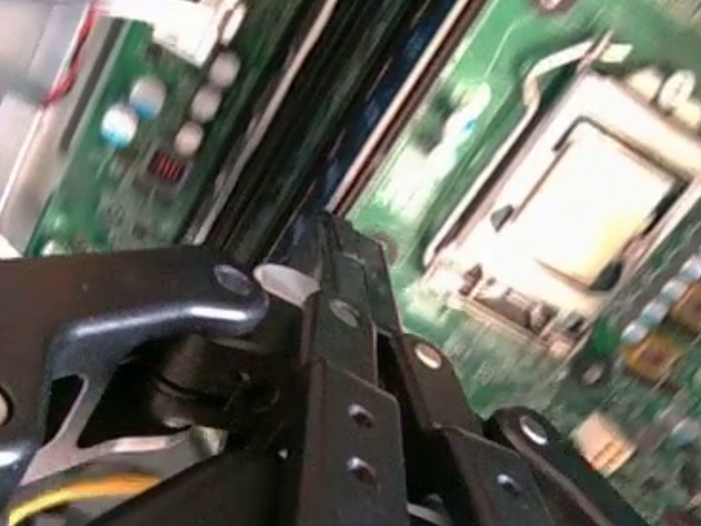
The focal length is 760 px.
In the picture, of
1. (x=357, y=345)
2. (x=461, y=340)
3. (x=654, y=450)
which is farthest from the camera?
(x=654, y=450)

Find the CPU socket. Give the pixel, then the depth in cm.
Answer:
[591, 214], 19.8 cm

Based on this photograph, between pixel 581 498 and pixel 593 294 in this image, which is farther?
pixel 593 294

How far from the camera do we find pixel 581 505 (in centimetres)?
10.9

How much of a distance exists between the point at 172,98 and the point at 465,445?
11.4cm

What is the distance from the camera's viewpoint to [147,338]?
10.2cm

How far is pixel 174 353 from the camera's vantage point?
110 millimetres

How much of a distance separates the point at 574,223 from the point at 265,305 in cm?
10.7

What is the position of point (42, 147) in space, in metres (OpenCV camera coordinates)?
(-0.081, -0.030, 0.193)

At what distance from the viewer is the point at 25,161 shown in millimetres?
194

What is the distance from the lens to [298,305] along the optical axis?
0.421 feet

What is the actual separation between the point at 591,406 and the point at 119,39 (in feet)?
0.547

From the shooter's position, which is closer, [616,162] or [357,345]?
[357,345]

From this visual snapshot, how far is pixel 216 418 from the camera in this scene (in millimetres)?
114

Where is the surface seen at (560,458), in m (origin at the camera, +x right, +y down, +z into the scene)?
(0.033, 0.031, 0.119)

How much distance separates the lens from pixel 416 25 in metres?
0.175

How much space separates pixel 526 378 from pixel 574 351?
0.051 feet

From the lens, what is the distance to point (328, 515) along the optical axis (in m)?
0.075
